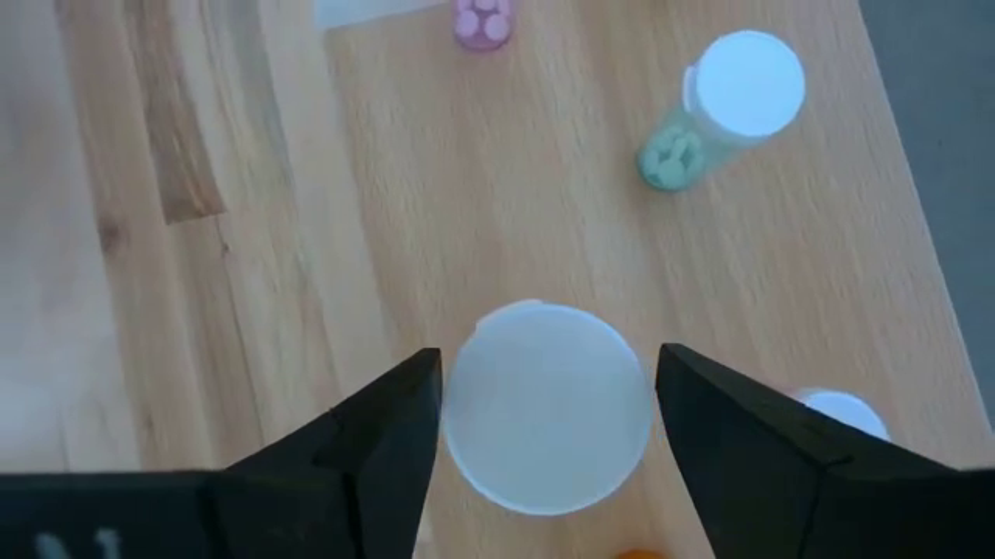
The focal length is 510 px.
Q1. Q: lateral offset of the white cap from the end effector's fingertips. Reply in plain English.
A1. Something like 0.3 cm to the left.

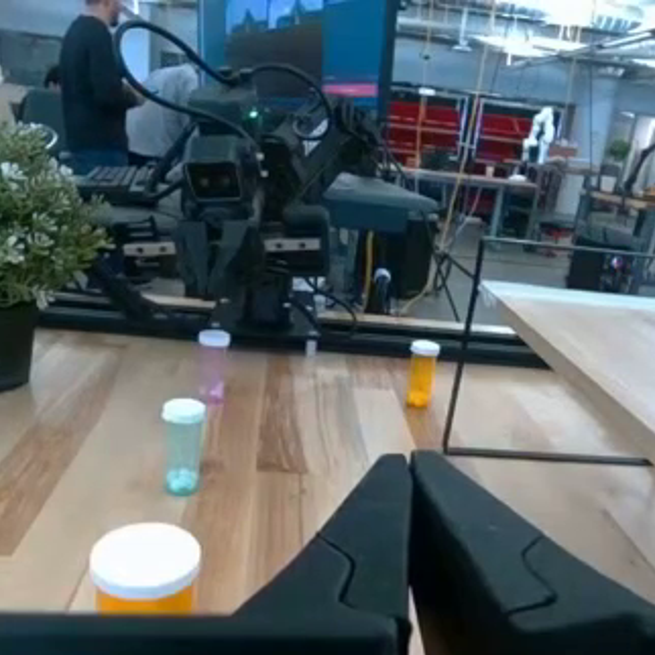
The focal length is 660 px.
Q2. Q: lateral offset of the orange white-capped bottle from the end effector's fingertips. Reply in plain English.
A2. Something like 9.3 cm to the left.

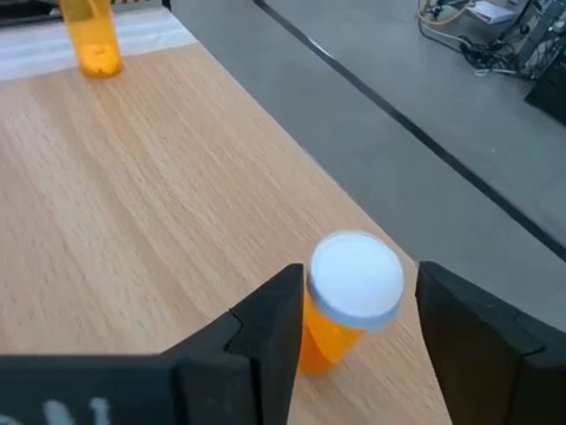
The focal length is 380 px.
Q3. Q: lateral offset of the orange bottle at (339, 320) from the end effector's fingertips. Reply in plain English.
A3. Something like 0.7 cm to the left.

